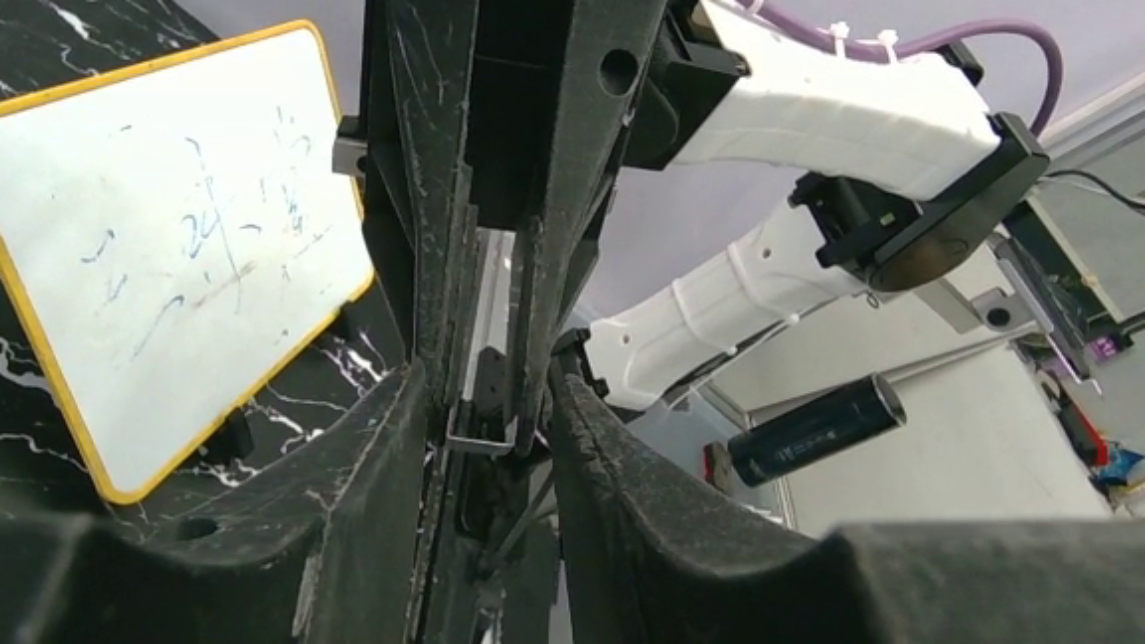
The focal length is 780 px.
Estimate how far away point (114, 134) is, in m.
0.40
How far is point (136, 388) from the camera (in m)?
0.42
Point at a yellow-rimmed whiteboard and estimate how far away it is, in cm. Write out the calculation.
Location: (162, 209)
Edge pixels: (127, 70), (223, 418)
Apparent span = sqrt((223 - 127)^2 + (418 - 70)^2) = 361 px
Actual span: about 20.8 cm
Distance from the camera = focal length * actual span / apparent span = 780 * 20.8 / 361 = 44.9 cm
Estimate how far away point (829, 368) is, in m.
2.67
